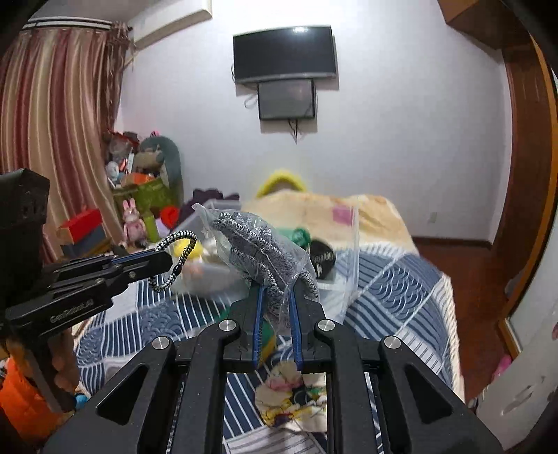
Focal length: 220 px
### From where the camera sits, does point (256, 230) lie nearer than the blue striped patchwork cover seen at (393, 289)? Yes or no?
yes

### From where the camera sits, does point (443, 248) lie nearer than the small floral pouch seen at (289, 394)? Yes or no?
no

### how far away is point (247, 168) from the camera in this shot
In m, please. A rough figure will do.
1.62 m

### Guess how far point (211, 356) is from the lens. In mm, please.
64 mm

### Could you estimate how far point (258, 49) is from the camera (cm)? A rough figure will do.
112 cm

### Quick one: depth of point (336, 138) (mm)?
1381 mm

